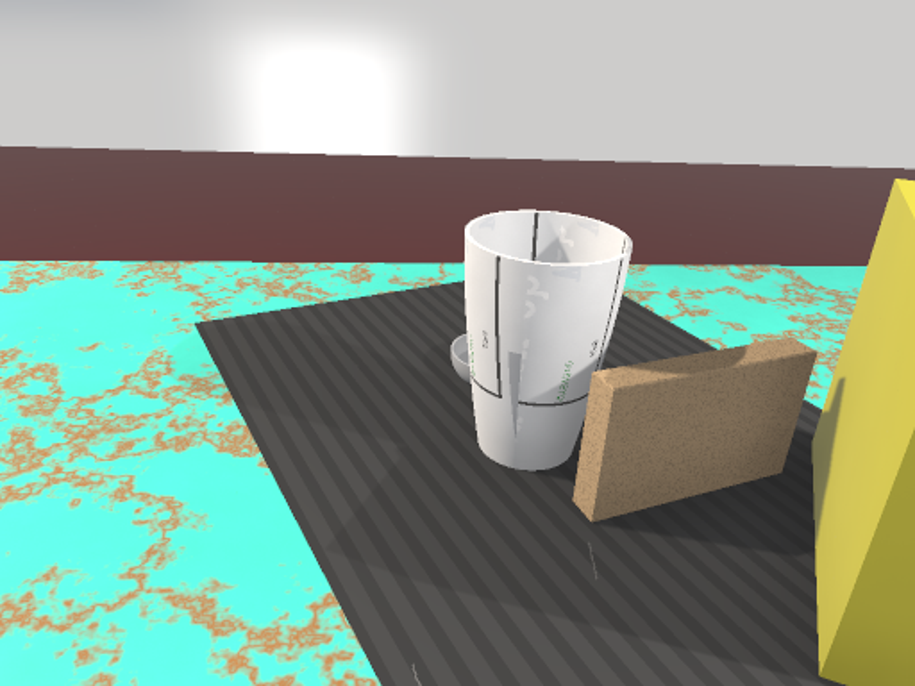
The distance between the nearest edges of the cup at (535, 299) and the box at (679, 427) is 0.018 m.
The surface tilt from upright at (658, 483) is 0 degrees.
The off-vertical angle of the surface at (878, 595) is 0 degrees.
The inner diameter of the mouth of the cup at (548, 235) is 0.077 m.
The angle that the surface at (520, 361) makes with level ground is 83 degrees.
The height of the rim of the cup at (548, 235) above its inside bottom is 0.117 m.
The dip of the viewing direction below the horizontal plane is 27 degrees.
